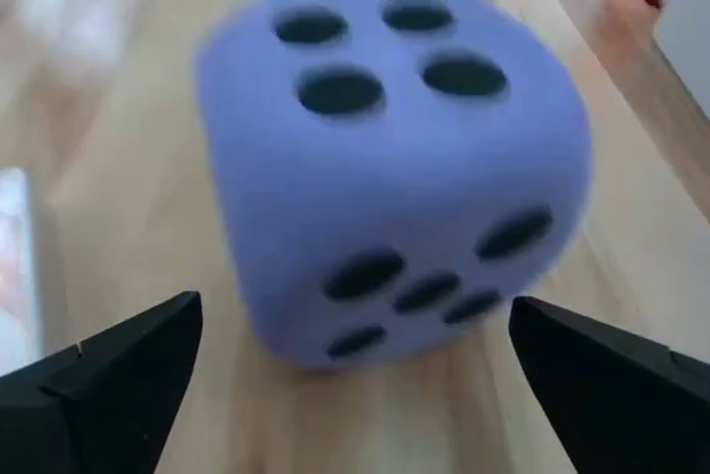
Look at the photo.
The arm brings its fingertips to the purple die by translating the gripper 0.006 m right, 0.049 m up and 0.001 m forward.
